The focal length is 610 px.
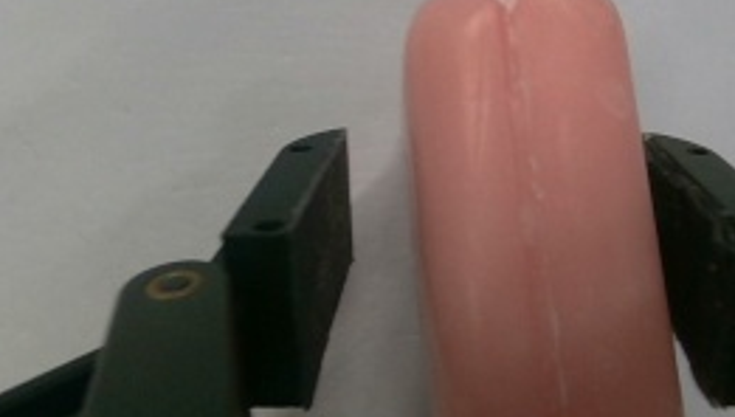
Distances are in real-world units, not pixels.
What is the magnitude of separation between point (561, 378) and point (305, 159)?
2.00 inches

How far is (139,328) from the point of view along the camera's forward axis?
0.069 m

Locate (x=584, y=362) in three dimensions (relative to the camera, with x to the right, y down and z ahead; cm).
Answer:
(2.2, 1.6, 6.0)

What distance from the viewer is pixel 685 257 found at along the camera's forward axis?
7.9cm

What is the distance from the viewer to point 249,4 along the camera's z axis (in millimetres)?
132

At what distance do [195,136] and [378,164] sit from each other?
0.037 meters

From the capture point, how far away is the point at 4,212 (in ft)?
0.423

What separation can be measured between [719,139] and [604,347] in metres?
0.085

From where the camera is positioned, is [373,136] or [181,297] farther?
[373,136]

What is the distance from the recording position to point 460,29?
7.5cm

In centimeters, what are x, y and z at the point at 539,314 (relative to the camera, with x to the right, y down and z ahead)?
(1.8, 1.1, 6.1)

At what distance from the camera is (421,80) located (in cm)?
7.1

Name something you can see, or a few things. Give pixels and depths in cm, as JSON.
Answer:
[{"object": "pink sausage", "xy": [539, 280], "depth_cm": 6.2}]

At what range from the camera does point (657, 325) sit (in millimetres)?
62

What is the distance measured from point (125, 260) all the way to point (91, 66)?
1.61 inches

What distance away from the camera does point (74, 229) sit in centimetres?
12.8

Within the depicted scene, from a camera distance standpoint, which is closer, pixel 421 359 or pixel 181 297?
pixel 181 297
